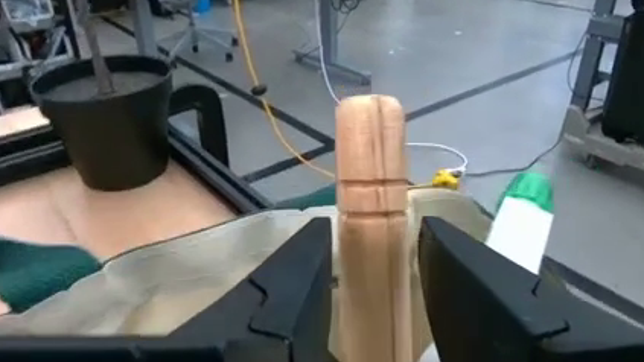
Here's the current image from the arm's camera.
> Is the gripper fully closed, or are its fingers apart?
Fingers apart, partly open
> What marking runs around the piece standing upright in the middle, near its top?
A dark groove
> Estimate depth: the upright wooden handle near (369, 241). Report lengths in m.
0.11
> I'd like the distance from the camera to the spot at (288, 64). Report lengths in m.
3.22
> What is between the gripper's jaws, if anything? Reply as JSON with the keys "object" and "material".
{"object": "upright handle", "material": "wood"}
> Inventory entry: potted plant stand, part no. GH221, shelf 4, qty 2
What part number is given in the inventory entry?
GH221
